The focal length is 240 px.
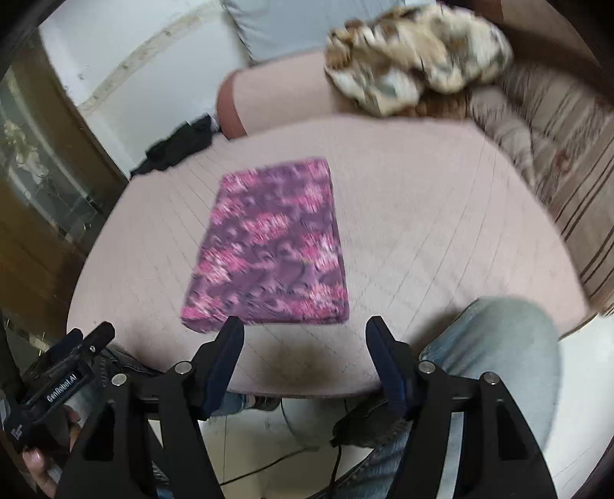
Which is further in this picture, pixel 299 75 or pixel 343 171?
pixel 299 75

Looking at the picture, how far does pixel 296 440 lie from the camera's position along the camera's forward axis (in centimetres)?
51.2

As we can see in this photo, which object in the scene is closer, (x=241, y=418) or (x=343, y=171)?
(x=343, y=171)

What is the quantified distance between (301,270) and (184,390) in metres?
0.23

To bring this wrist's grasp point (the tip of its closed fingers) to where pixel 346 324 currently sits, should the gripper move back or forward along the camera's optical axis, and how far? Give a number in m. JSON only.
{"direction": "forward", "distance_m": 0.138}

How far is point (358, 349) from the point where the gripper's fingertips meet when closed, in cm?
15.1

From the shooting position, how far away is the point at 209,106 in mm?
889

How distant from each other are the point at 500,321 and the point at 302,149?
0.53 meters

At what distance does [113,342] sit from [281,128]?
28.86 inches

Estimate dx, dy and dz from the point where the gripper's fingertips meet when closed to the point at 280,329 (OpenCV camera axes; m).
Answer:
(-0.030, 0.053, 0.154)

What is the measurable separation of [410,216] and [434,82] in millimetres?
374

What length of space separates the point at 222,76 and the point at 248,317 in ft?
3.42

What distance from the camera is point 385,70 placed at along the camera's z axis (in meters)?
0.44

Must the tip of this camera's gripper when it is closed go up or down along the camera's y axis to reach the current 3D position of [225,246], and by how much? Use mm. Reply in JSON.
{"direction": "up", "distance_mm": 53}

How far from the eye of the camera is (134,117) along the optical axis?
0.88 metres

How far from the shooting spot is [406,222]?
0.33m

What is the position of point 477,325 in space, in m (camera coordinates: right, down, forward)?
(0.144, 0.056, 0.153)

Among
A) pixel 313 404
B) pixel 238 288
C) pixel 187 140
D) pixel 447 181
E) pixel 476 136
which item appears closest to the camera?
pixel 238 288

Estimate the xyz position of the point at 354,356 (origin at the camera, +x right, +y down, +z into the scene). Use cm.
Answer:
(5.6, 11.1, 24.7)

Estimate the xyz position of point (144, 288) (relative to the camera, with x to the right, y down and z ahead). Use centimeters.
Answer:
(-32.4, 6.2, 39.9)

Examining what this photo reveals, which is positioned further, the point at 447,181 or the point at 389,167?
the point at 389,167

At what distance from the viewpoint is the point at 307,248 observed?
0.30 meters

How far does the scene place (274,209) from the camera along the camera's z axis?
0.36 meters

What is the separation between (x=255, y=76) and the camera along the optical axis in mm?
619

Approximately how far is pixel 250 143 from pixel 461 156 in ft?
1.88

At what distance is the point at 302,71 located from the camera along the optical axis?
57.6cm

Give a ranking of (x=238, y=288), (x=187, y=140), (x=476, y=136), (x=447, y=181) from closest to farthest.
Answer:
(x=238, y=288)
(x=447, y=181)
(x=476, y=136)
(x=187, y=140)
